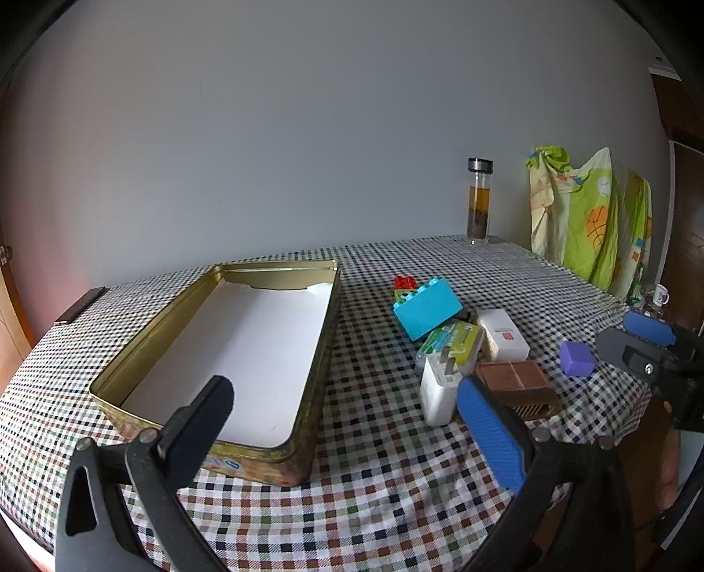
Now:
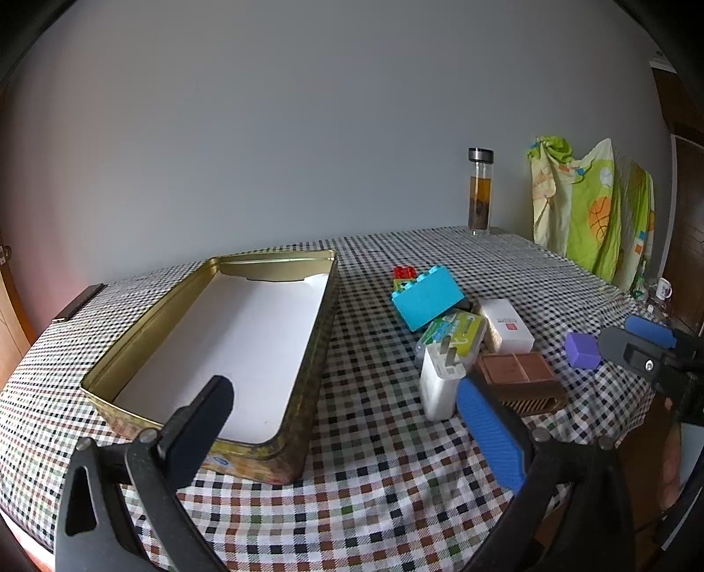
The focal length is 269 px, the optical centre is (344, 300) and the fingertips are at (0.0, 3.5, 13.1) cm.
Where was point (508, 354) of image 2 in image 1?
[504, 363]
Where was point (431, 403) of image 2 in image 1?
[431, 410]
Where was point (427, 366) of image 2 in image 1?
[427, 374]
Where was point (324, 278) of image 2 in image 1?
[328, 288]
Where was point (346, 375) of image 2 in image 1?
[349, 383]
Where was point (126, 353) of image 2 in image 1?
[134, 359]
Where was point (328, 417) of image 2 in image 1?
[333, 422]
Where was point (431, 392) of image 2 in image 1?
[431, 399]
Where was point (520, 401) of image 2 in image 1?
[515, 407]
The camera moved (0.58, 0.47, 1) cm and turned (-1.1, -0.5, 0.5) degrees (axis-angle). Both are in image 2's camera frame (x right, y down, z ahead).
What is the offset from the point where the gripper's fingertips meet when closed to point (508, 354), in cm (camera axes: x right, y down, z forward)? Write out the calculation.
Match in image 1: (504, 363)
Lens distortion: too large to triangulate
Depth by eye ≈ 20.4 cm
Right of the camera ≈ 14.6 cm
Down from the camera ≈ 4.8 cm
From the fingertips = (right, down, depth) − fingertips = (14.6, 4.8, 20.4) − (0.0, 3.5, 13.1) = (14.6, 1.3, 7.3) cm
If I closed now, would that point be between the fingertips? no
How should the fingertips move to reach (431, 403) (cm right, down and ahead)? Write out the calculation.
Match in image 1: (431, 410)
Lens distortion: too large to triangulate
Depth by eye ≈ 16.7 cm
Right of the camera ≈ 5.9 cm
Down from the camera ≈ 7.0 cm
From the fingertips = (right, down, depth) − fingertips = (5.9, 7.0, 16.7) − (0.0, 3.5, 13.1) = (5.9, 3.5, 3.6) cm
If I closed now, would that point be between the fingertips? no
